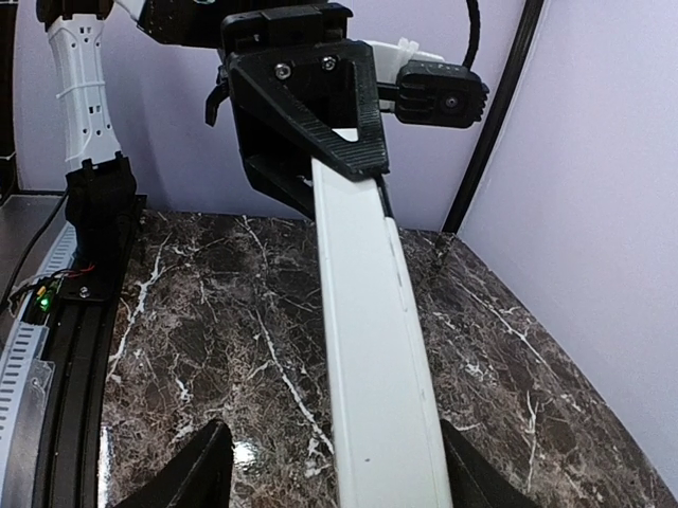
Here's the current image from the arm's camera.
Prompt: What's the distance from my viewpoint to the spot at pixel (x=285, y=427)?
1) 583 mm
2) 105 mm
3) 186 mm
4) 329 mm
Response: 4

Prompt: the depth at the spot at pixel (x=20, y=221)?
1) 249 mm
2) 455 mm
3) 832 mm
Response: 2

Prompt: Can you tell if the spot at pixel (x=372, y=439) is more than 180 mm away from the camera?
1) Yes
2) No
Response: 2

